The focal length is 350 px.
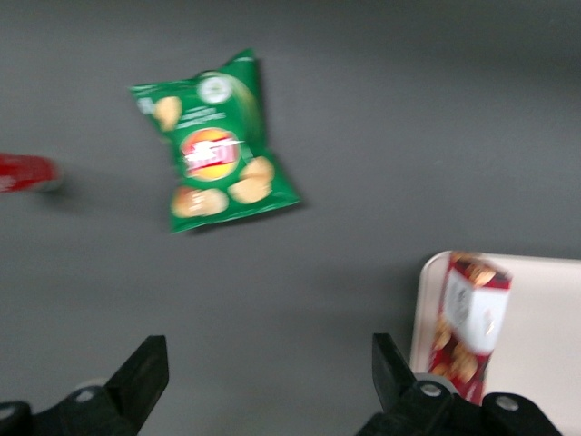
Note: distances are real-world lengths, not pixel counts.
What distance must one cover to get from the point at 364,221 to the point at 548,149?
0.264 meters

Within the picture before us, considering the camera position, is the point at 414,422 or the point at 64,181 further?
the point at 64,181

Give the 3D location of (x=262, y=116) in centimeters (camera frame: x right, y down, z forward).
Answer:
(-4.1, -14.3, 47.4)

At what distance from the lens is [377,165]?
48.0cm

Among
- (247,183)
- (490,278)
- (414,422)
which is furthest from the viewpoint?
(247,183)

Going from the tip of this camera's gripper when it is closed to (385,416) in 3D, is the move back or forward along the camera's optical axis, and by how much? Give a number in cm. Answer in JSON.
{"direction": "back", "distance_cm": 7.7}

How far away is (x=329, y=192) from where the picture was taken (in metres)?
0.488

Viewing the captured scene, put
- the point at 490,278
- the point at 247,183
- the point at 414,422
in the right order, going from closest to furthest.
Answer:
the point at 414,422, the point at 490,278, the point at 247,183

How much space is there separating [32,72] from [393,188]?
517mm

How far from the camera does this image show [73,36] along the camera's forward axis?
18.44 inches

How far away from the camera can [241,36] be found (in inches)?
18.16

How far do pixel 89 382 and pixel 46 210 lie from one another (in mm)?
253

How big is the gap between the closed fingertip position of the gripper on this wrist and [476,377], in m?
0.318

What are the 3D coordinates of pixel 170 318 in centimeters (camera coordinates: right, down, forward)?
(-18.2, 14.2, 52.1)

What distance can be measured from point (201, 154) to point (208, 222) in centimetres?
9.2

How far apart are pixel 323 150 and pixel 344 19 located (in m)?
0.171

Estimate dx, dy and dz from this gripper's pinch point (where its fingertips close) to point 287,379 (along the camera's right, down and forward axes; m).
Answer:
(0.004, 0.179, 0.357)

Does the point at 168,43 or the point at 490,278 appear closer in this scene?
the point at 490,278

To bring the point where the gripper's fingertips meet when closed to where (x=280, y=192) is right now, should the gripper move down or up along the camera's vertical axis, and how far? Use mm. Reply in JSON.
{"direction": "up", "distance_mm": 93}

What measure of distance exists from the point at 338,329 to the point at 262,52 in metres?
0.399

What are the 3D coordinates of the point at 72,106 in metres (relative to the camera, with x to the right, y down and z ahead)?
(-0.303, -0.159, 0.479)

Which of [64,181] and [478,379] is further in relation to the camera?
[64,181]

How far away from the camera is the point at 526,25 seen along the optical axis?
0.456 metres

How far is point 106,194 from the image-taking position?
1.626ft

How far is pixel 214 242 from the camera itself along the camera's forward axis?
0.497 meters

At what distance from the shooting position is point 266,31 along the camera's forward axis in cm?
46.1

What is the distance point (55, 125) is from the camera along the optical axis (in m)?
0.484
